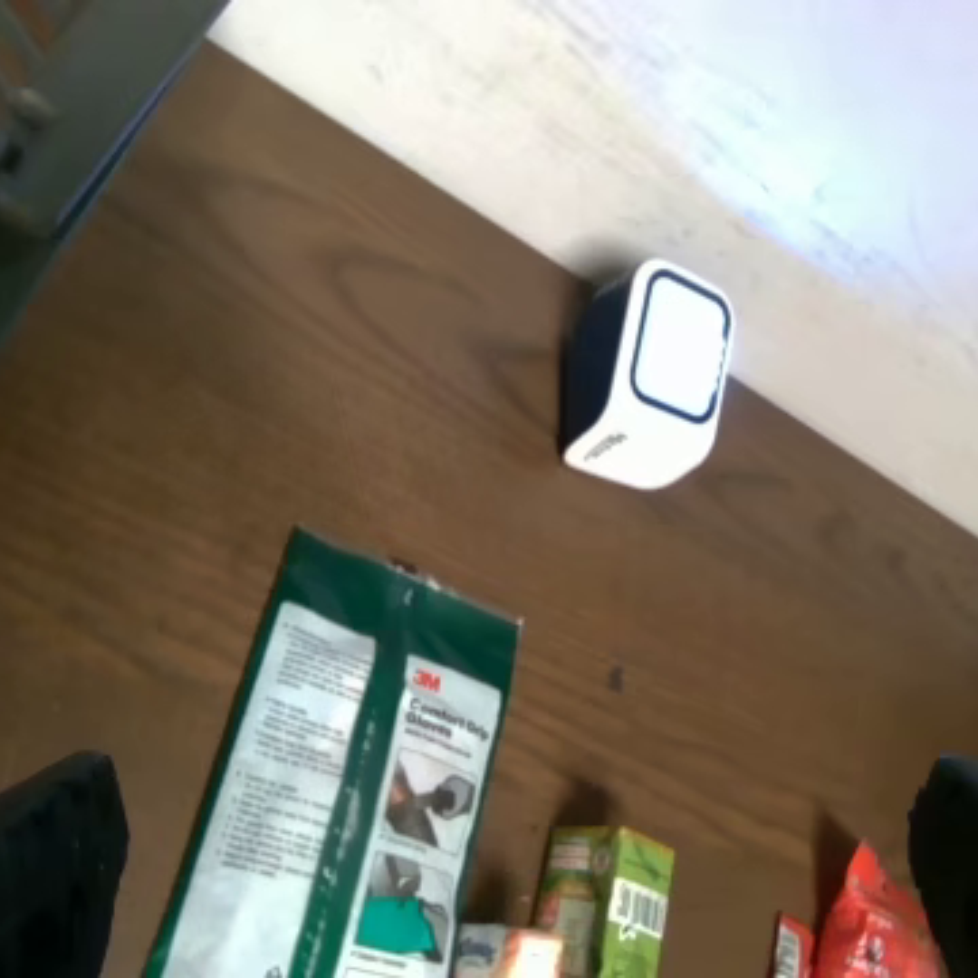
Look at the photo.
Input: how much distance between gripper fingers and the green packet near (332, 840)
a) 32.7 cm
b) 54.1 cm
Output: a)
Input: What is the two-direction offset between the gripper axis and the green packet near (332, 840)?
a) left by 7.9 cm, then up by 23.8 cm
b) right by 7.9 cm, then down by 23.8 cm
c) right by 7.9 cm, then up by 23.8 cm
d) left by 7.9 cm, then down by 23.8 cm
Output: d)
